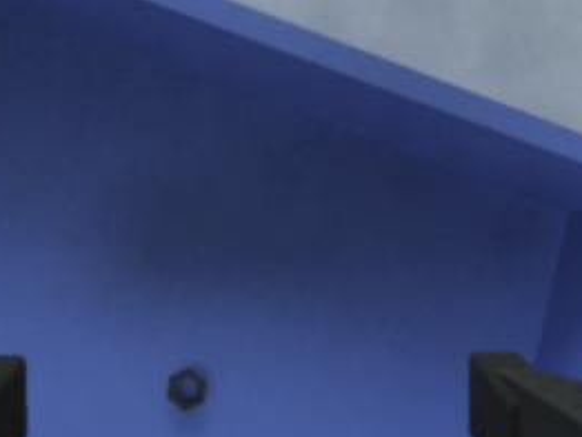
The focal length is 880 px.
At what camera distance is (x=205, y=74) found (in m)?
0.244

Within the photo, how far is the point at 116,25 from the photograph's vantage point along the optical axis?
0.732 ft

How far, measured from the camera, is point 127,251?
0.794 ft

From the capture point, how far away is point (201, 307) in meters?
0.246

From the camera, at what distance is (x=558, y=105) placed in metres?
0.282

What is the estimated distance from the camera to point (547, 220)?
275 millimetres

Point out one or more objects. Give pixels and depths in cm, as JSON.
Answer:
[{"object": "nut", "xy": [198, 395], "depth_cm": 24.0}, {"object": "bin", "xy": [134, 205], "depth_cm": 24.3}]

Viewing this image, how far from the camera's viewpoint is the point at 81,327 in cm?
23.8

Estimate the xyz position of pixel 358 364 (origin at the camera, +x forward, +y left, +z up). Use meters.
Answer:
(0.257, -0.019, -0.042)

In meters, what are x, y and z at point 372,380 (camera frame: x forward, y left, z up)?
(0.258, -0.023, -0.046)

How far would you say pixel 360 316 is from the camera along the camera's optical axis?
10.16 inches
